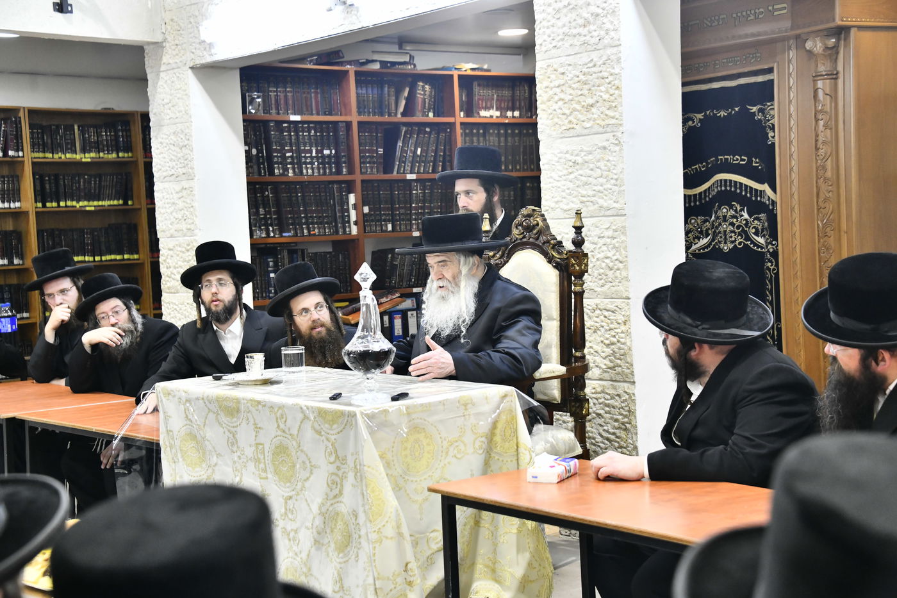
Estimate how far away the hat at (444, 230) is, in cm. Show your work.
Opposite edges: (395, 250), (504, 245)
True size: about 36.7 cm
Size in the image = sqrt((504 - 395)^2 + (250 - 245)^2) = 109 px
Focal length: about 1440 px
Depth = focal length * true size / size in the image = 1440 * 36.7 / 109 = 484.8 cm
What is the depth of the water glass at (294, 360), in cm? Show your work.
Opposite edges: (292, 346), (292, 372)
True size: about 9.4 cm
Size in the image = 372 - 346 = 26 px
Depth = focal length * true size / size in the image = 1440 * 9.4 / 26 = 520.6 cm
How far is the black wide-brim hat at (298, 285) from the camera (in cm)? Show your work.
Opposite edges: (266, 311), (339, 281)
True size: about 32.5 cm
Size in the image = sqrt((339 - 266)^2 + (311 - 281)^2) = 79 px
Depth = focal length * true size / size in the image = 1440 * 32.5 / 79 = 592.4 cm
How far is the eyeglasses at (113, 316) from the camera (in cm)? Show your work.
Opposite edges: (98, 321), (126, 309)
True size: about 13.9 cm
Size in the image = sqrt((126 - 98)^2 + (321 - 309)^2) = 30 px
Depth = focal length * true size / size in the image = 1440 * 13.9 / 30 = 667.2 cm
